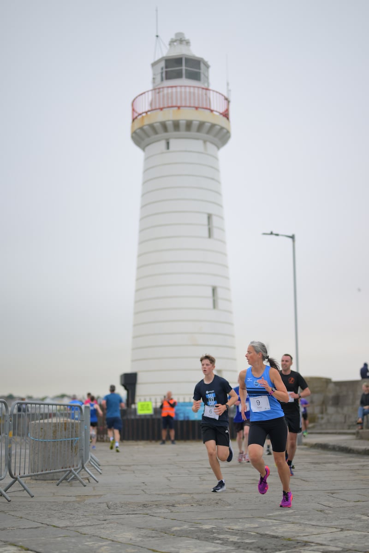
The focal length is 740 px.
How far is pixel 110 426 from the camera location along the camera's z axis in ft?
68.2

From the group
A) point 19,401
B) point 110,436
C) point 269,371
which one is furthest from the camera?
point 110,436

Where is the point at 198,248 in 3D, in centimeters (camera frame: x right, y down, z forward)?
(54, -112, 2916)

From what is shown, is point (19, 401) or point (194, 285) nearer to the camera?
point (19, 401)

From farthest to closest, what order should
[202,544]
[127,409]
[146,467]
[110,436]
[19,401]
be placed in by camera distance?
[127,409]
[110,436]
[146,467]
[19,401]
[202,544]

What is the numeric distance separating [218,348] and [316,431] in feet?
15.9

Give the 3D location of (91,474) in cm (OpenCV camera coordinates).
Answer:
(-145, 308, 1141)

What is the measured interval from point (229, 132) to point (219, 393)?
73.9ft

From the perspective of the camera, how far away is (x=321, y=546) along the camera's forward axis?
18.2ft

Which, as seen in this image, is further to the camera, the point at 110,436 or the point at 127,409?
the point at 127,409

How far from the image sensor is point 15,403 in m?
9.91

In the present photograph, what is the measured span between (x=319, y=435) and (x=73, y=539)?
1977cm

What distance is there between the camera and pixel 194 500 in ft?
29.1

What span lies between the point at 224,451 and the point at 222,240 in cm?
2042

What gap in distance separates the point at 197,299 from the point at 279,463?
68.0 feet

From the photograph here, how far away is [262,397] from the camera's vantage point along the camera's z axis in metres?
8.20

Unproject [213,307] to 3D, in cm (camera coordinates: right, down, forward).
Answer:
(114, 123, 2909)

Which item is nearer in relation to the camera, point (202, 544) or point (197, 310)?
point (202, 544)

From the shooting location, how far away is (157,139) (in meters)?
30.7

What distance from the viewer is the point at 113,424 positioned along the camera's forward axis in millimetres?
20656

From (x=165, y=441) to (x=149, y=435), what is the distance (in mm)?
1977

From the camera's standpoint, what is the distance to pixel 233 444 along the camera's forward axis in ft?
76.8

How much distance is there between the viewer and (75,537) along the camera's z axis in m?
6.39
